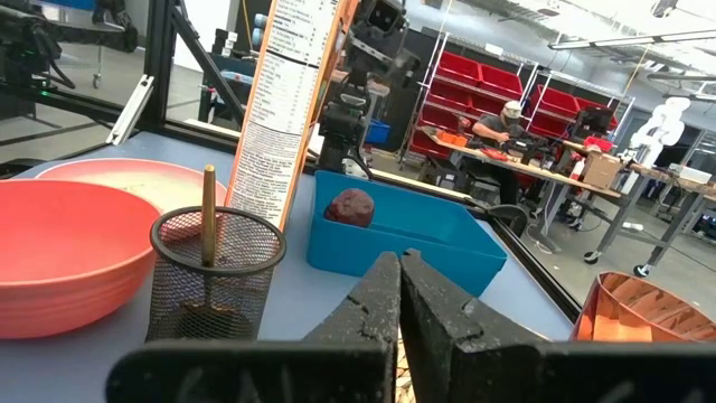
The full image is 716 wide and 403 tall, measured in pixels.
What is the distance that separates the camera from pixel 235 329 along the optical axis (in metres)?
0.249

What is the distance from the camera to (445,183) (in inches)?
118.05

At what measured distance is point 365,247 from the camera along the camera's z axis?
42.8 centimetres

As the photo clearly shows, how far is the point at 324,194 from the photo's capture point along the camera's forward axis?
572 millimetres

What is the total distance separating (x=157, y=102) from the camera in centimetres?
68.7

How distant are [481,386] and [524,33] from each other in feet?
18.154

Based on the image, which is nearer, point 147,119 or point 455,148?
point 147,119

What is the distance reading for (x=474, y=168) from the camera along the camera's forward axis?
3238 millimetres

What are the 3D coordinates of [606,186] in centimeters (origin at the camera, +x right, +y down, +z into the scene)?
(214.4, -14.4, 309.6)

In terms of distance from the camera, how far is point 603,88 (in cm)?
457.3

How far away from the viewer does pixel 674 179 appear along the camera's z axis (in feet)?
9.759

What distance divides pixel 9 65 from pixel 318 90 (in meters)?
0.731

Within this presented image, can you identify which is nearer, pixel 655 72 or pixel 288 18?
pixel 288 18

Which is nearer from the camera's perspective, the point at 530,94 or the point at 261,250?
the point at 261,250

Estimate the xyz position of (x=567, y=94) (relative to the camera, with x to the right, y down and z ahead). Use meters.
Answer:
(2.687, -1.401, 4.614)

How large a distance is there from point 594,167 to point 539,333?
10.582ft

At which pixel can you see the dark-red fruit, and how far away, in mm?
[352,207], 521 mm

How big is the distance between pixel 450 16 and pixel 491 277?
196.30 inches
